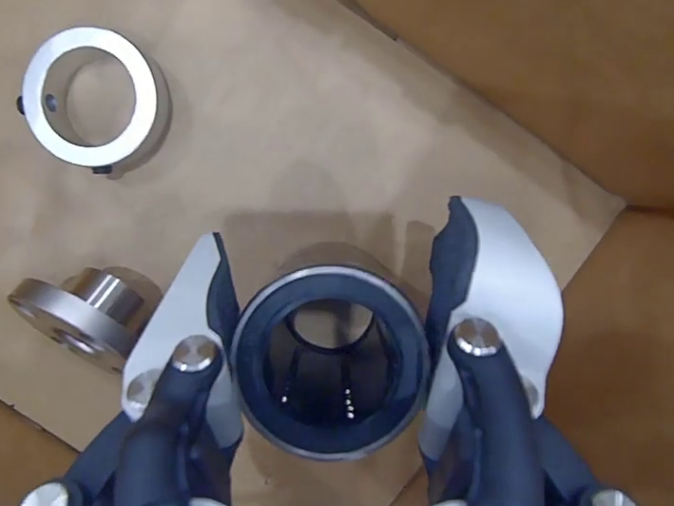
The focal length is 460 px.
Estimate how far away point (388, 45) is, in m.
0.167
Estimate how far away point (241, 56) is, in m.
0.167
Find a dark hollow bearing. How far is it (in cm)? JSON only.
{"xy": [334, 398], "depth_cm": 11.9}
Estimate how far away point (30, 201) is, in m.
0.175
